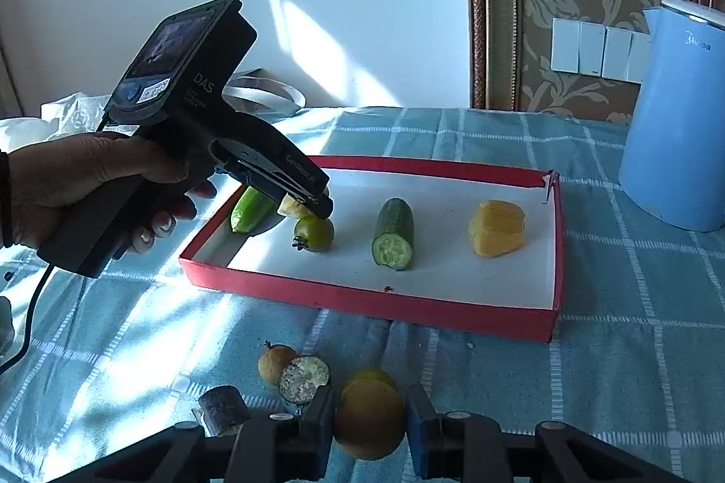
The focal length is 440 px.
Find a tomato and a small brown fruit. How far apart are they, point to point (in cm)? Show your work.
Tomato: pixel (315, 234), depth ≈ 36.5 cm
Small brown fruit: pixel (276, 362), depth ≈ 28.2 cm
Offset across the image ≈ 9.7 cm
Depth offset = 36.5 - 28.2 = 8.3 cm
Total distance = sqrt(offset across the image^2 + depth offset^2) = sqrt(9.7^2 + 8.3^2) = 12.8 cm
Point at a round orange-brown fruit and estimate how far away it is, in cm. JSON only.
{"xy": [370, 422], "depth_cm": 12.5}
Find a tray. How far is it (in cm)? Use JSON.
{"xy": [373, 301], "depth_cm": 31.2}
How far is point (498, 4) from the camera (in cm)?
52.4
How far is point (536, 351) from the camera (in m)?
0.29
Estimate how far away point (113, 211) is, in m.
0.22
